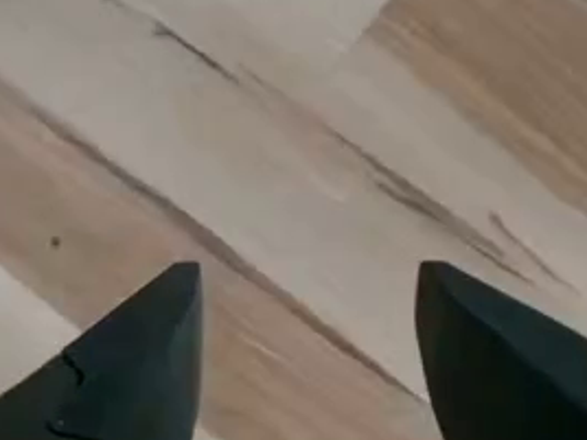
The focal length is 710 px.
<question>What's the depth to the spot at pixel (x=185, y=58)? In cm, please.</question>
<answer>15.1</answer>
<question>What's the depth to the spot at pixel (x=294, y=222)? In cm, please.</question>
<answer>16.1</answer>
<question>What's the depth to the spot at pixel (x=77, y=279)? In cm, please.</question>
<answer>17.7</answer>
<question>What's the depth to the spot at pixel (x=585, y=134)? In cm, please.</question>
<answer>14.4</answer>
<question>What's the depth to the spot at pixel (x=500, y=27)? In cm, please.</question>
<answer>13.9</answer>
<question>What's the depth to the spot at pixel (x=108, y=263)? In cm, please.</question>
<answer>17.4</answer>
<question>What's the z-distance of the spot at pixel (x=104, y=189) from the camera? In cm, please.</question>
<answer>16.6</answer>
